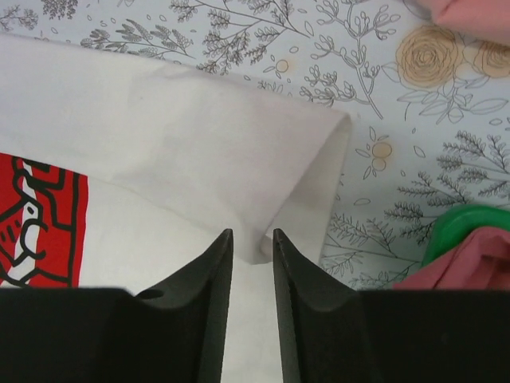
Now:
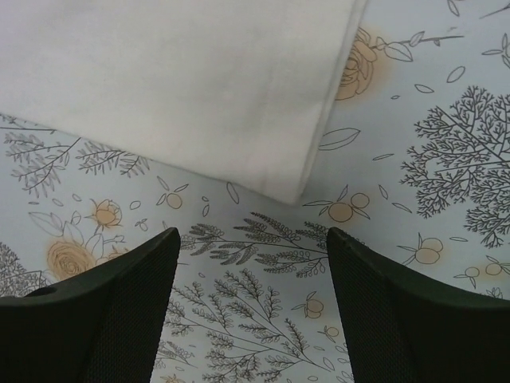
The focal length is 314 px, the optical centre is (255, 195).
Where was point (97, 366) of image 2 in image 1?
on the gripper
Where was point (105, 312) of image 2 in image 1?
on the gripper
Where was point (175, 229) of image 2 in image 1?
on the gripper
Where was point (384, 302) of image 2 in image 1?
on the gripper
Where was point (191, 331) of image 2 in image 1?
out of view
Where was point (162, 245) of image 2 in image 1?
on the gripper
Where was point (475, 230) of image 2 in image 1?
out of view
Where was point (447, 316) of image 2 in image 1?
on the gripper
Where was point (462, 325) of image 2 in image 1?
on the gripper
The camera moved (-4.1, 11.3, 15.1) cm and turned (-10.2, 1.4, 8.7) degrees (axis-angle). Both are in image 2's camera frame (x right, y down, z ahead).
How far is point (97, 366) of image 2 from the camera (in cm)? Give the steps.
In image 1: it moves with the camera, so can't triangulate
Depth ≈ 7.5 cm
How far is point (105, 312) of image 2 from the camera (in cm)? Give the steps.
In image 1: it moves with the camera, so can't triangulate
Depth ≈ 7.8 cm
